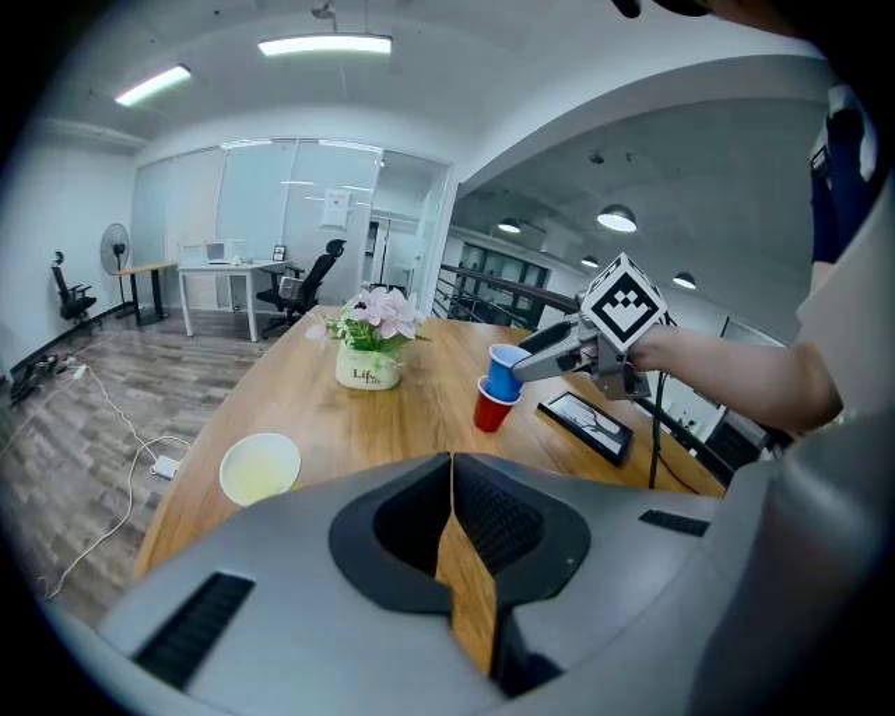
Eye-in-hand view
1. How long would the white pot be if I held it up to a ruler?
Best guess, 120 mm.
2. Estimate depth: the red cup.
Estimated at 326 mm.
3. I'd like the distance from the camera to the white pot.
It's roughly 356 mm from the lens.
